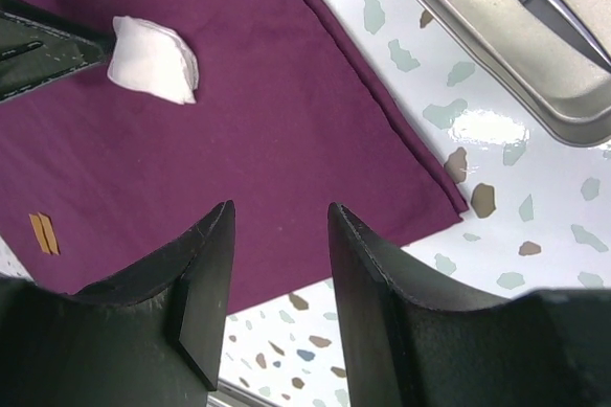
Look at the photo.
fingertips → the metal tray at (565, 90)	14 cm
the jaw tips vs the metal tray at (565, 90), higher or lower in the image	lower
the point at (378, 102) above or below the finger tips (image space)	above
